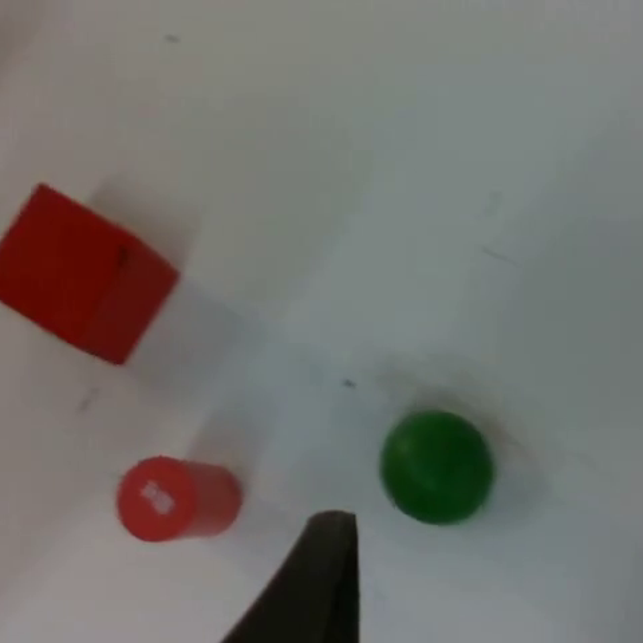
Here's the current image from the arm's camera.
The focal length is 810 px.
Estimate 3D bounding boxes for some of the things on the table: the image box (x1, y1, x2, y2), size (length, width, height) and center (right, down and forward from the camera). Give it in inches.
1. red cylinder: [117, 455, 242, 543], [1.2, 1.1, 2.4], [-2.0, 2.7, 12.5] in
2. green ball: [380, 410, 494, 525], [1.6, 1.6, 1.5], [1.8, 2.3, 12.5] in

